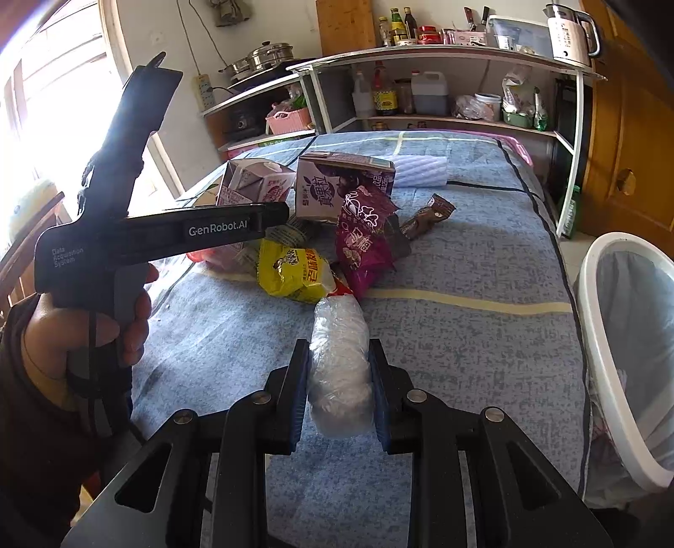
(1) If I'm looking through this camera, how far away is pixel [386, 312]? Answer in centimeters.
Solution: It's roughly 14.8 cm from the lens.
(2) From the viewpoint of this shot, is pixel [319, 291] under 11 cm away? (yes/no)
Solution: No.
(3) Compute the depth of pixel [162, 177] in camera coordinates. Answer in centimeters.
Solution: It's 107.8 cm away.
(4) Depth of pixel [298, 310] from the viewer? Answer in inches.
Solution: That's 6.5 in.
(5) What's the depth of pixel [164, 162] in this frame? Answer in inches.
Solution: It's 41.2 in away.
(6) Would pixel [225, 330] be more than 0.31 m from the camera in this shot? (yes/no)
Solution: No.
